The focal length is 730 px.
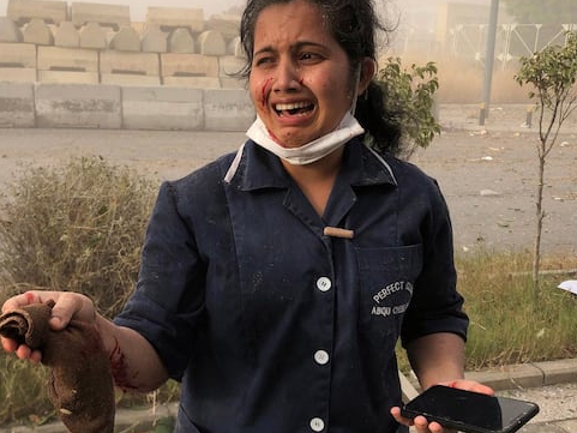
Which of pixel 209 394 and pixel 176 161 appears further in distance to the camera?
pixel 176 161

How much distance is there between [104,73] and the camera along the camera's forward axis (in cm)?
1744

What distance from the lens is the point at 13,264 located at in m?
3.76

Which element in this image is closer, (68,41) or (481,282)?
(481,282)

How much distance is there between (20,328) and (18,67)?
56.9 feet

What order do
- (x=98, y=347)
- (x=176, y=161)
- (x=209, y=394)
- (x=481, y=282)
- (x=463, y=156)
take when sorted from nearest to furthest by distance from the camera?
(x=98, y=347), (x=209, y=394), (x=481, y=282), (x=176, y=161), (x=463, y=156)

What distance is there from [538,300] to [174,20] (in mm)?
15584

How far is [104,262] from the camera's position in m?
3.65

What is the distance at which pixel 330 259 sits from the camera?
1.52 metres

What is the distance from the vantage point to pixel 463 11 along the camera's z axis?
4352 centimetres

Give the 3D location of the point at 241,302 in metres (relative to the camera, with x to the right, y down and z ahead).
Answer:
(-0.10, 0.18, 1.51)

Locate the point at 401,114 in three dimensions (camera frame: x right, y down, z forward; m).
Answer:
(0.31, -0.28, 2.06)

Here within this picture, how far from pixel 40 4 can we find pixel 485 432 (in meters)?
18.6

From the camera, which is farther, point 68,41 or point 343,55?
point 68,41

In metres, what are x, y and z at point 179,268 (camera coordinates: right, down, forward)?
(-0.23, 0.11, 1.51)

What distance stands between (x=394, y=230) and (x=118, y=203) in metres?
2.41

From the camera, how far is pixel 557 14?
132 feet

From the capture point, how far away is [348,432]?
1566 mm

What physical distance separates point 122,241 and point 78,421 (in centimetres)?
241

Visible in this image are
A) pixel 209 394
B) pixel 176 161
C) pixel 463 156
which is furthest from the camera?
pixel 463 156

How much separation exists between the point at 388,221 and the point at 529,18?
43.0 m

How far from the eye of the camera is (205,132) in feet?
50.2

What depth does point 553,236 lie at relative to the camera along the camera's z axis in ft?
25.9
